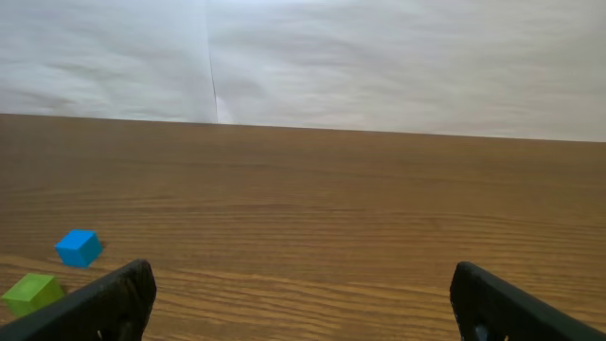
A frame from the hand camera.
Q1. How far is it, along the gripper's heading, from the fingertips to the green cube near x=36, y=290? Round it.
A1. Estimated 0.11 m.

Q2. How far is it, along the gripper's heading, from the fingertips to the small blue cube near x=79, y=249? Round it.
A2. Estimated 0.16 m.

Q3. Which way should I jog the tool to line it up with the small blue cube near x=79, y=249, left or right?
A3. left

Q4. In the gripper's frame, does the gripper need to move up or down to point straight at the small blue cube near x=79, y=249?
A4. Go down.

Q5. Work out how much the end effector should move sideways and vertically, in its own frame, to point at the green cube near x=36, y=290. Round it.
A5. The gripper should go 0.23 m to the left and 0.14 m down.

